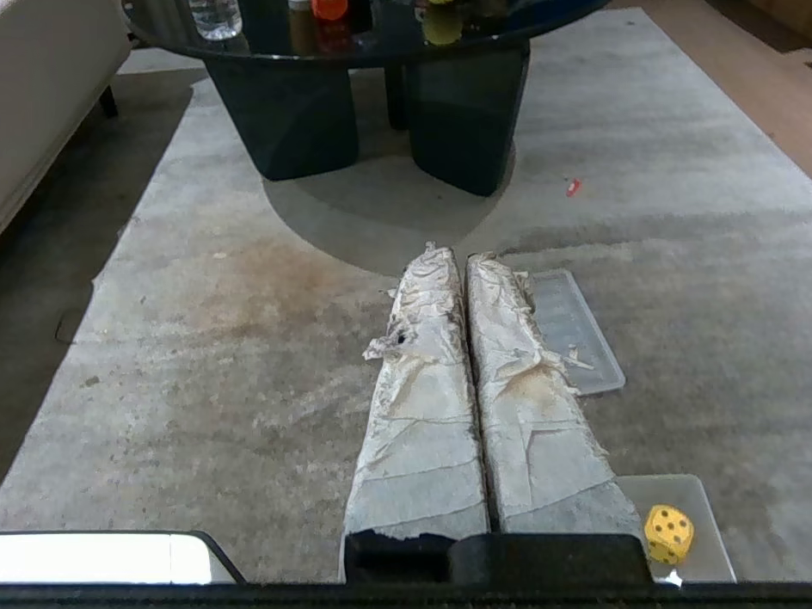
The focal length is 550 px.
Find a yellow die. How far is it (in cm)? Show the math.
Pixel: (668, 534)
Edge pixels: (659, 562), (676, 507)
Span in the image = sqrt((676 - 659)^2 + (562 - 507)^2) = 58 px
Actual span ≈ 6.7 cm
Distance from the camera = focal length * actual span / span in the image = 550 * 6.7 / 58 = 63.5 cm
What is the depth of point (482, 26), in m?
0.80
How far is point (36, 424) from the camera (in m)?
0.89
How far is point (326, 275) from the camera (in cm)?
108.9
